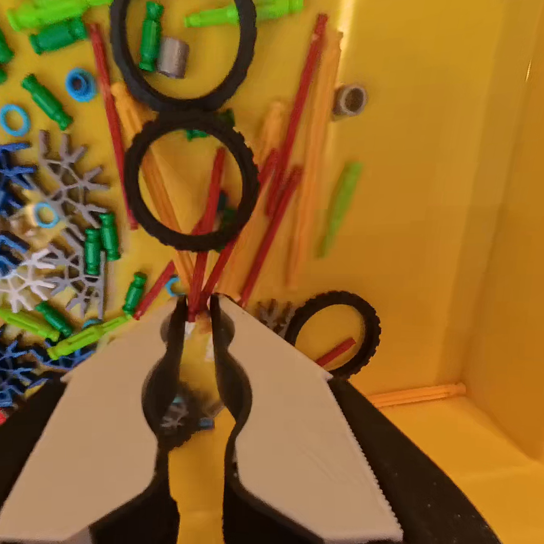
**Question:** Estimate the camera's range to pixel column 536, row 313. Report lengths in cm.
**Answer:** 17.9 centimeters

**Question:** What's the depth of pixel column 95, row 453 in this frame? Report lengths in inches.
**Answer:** 2.7 inches

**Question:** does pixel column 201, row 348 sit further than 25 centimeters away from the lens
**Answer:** No

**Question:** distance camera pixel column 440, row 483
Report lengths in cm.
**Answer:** 7.3 centimeters

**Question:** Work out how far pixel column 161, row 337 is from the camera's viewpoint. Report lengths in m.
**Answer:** 0.106 meters

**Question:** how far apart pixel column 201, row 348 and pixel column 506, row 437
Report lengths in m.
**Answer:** 0.144 meters

